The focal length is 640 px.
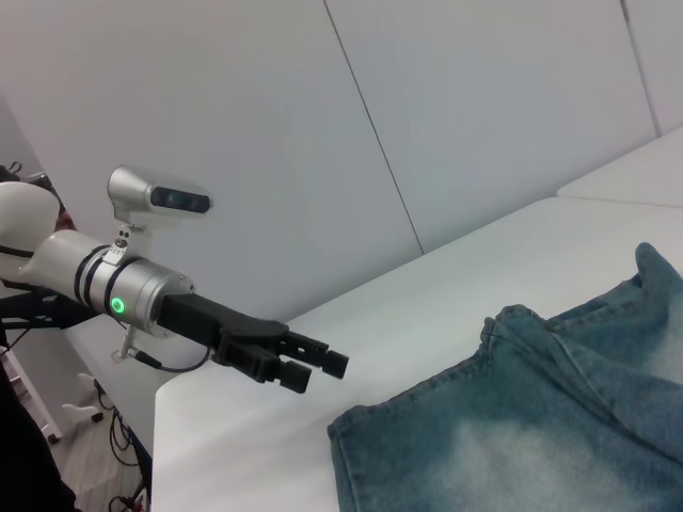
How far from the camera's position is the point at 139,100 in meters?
0.78

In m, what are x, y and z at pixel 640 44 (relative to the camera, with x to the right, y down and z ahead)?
(0.412, -0.300, 0.917)

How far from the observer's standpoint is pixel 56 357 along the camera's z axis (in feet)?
9.47

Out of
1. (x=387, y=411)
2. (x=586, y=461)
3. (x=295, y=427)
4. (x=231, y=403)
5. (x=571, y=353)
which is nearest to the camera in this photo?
(x=586, y=461)

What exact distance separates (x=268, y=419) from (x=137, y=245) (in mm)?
199

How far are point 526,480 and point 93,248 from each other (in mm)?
383

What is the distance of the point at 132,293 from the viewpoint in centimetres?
51.5

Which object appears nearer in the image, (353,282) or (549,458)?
(549,458)

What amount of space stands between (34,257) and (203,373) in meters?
0.30

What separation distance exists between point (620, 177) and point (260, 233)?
0.48 metres

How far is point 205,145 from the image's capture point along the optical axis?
81.2cm

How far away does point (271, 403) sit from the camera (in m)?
0.63

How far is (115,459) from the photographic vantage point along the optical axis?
247.1cm

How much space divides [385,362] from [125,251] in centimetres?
25.5

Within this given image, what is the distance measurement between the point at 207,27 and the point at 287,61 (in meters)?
0.10

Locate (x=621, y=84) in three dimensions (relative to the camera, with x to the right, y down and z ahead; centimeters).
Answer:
(38.8, -24.5, 92.5)

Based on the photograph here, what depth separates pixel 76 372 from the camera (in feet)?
9.60

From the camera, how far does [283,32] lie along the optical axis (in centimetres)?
80.7

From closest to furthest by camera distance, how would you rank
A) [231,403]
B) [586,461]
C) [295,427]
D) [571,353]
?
[586,461], [571,353], [295,427], [231,403]

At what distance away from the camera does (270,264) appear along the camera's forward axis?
2.842ft

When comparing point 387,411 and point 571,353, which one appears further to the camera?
point 387,411

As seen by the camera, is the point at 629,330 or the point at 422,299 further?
the point at 422,299

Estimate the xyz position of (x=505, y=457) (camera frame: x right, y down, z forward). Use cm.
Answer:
(9.7, 12.3, 40.2)
